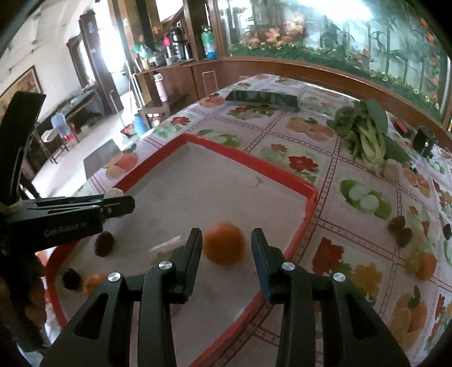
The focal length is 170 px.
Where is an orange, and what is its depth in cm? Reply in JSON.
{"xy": [225, 247], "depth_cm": 12.8}
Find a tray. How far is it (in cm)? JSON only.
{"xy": [282, 172], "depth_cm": 17.2}
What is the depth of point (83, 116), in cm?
255.7
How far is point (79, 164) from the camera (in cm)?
179.3
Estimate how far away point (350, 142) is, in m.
0.23
